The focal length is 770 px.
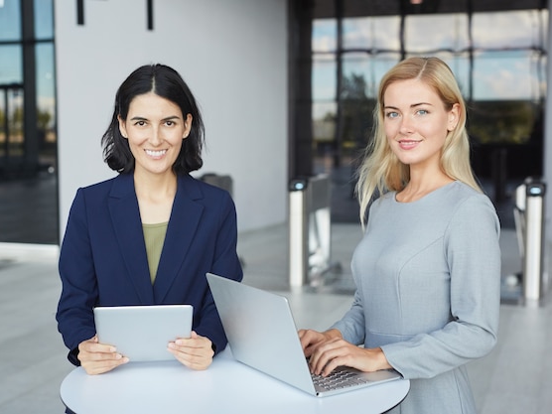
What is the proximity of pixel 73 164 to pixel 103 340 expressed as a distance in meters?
6.68

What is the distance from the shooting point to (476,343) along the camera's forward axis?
169 cm

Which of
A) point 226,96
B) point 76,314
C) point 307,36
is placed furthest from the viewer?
point 307,36

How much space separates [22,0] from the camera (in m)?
9.27

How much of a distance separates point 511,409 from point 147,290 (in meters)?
2.65

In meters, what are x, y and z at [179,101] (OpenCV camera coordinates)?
(-0.25, -0.28, 2.01)

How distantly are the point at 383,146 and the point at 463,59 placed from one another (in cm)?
1043

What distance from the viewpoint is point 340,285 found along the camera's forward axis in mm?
7297

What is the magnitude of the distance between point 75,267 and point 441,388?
981 millimetres

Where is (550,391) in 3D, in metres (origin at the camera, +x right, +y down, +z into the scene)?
(1.53, 1.03, 4.27)

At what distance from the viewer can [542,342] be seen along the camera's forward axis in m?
5.28

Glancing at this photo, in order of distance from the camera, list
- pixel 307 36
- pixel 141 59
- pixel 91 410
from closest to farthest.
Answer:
1. pixel 91 410
2. pixel 141 59
3. pixel 307 36

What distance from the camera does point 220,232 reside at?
2.11 m

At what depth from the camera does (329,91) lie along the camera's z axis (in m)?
12.6

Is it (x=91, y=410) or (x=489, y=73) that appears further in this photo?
(x=489, y=73)

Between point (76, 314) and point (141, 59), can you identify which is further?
point (141, 59)

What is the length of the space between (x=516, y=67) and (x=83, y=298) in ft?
35.2

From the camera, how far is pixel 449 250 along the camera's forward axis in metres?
1.74

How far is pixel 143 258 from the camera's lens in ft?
6.62

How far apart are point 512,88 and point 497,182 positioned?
1.43 meters

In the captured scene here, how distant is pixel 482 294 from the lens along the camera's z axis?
5.52 ft

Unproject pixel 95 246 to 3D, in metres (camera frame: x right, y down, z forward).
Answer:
(-0.47, 0.10, 2.02)

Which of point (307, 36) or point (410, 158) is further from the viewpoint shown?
point (307, 36)
